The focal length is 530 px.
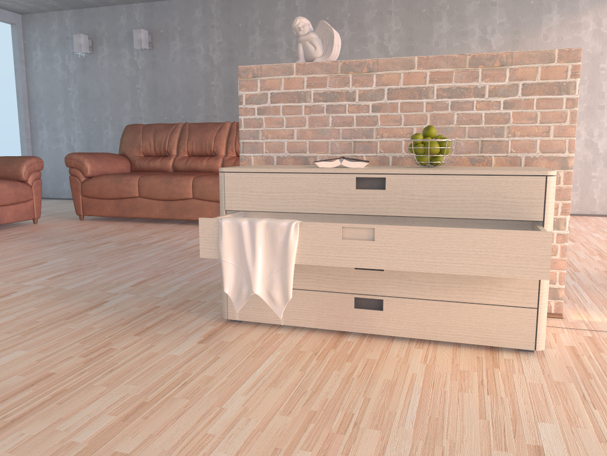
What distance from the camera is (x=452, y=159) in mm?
2172

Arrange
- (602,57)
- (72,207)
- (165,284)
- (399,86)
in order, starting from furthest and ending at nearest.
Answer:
(72,207)
(602,57)
(165,284)
(399,86)

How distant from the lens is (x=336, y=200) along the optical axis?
187 centimetres

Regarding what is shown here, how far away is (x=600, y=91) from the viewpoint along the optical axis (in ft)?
16.9

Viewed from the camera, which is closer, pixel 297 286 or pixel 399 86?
pixel 297 286

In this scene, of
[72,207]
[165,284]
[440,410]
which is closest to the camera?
[440,410]

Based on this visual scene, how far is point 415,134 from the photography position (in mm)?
1955

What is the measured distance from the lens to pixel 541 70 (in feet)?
6.65

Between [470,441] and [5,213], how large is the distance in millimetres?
4479

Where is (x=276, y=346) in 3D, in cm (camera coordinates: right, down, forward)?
(-9, 41, 184)

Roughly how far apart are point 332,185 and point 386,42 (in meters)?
4.32

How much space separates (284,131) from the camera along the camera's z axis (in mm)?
2371

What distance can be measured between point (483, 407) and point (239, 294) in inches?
33.2

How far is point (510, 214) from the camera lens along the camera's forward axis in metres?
1.71

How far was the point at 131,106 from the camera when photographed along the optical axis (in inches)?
266

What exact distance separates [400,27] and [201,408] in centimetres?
514

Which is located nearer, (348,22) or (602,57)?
(602,57)

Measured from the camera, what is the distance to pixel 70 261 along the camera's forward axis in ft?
10.7

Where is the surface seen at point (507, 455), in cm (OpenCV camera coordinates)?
(46, 51, 118)

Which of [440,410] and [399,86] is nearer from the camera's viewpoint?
[440,410]

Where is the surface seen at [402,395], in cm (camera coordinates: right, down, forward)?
(28, 47, 147)

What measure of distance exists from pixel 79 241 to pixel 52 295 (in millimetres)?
1568

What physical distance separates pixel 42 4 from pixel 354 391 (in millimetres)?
6897
